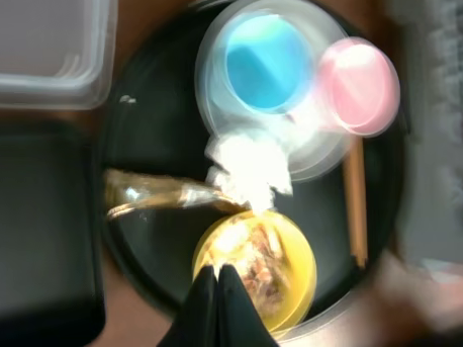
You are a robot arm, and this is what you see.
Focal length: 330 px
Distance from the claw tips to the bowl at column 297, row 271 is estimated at 241 mm.
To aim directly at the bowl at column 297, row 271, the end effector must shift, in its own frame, down.
